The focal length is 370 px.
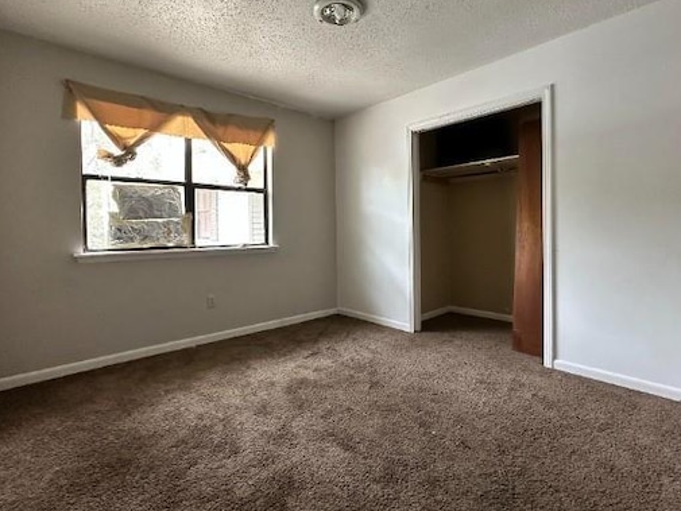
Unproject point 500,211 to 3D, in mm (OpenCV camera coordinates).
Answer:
(1812, -512, 4117)

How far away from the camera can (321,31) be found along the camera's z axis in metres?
2.42

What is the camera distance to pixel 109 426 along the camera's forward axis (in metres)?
2.07

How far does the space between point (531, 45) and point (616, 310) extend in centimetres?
192

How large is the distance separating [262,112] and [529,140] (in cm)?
251

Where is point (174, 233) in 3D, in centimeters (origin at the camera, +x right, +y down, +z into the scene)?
(-143, -20, 329)

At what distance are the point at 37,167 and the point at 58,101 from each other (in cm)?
50

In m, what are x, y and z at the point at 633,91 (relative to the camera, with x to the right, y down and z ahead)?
(1.79, -1.01, 2.16)

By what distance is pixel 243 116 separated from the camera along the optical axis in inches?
140

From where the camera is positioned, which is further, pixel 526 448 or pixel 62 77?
pixel 62 77

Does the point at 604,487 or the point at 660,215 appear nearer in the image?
the point at 604,487

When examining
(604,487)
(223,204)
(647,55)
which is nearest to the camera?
(604,487)

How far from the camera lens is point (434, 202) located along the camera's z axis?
4.39m

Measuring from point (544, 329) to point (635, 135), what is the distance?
141 centimetres

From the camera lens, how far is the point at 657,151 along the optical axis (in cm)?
210

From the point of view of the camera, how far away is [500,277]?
4.14 metres

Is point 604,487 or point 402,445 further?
point 402,445

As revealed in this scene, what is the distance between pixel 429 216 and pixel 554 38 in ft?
7.15

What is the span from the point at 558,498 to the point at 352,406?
1.08m

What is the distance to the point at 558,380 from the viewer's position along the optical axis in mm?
2463

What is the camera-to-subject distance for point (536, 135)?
283 centimetres

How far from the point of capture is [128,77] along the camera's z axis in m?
2.95

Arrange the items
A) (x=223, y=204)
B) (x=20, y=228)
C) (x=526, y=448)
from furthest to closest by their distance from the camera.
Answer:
(x=223, y=204) > (x=20, y=228) > (x=526, y=448)
